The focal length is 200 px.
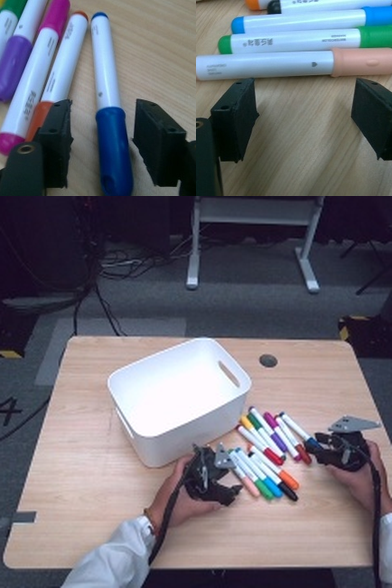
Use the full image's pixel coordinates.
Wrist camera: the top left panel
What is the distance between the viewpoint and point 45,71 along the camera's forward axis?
0.121 metres

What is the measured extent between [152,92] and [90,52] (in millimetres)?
55

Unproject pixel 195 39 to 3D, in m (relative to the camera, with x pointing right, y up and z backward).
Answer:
(0.081, 0.049, -0.169)

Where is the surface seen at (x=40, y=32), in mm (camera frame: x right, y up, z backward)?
(-41, 47, -138)

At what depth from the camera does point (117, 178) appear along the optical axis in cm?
7.9

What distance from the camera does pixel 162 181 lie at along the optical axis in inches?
2.85

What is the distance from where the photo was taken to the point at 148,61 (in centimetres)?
15.2

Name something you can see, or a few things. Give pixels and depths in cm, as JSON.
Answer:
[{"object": "blue marker", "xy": [110, 124], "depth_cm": 9.2}]

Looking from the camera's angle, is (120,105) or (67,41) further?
(67,41)

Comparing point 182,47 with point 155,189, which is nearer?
point 155,189

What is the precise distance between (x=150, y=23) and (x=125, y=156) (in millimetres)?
132

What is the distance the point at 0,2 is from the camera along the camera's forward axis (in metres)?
0.148

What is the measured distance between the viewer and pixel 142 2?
0.190m

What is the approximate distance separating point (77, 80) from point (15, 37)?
4.9cm

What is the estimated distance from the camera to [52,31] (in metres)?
0.137

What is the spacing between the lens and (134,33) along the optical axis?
0.166 meters

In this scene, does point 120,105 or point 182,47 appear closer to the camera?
point 120,105

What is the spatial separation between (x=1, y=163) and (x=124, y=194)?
6.8cm
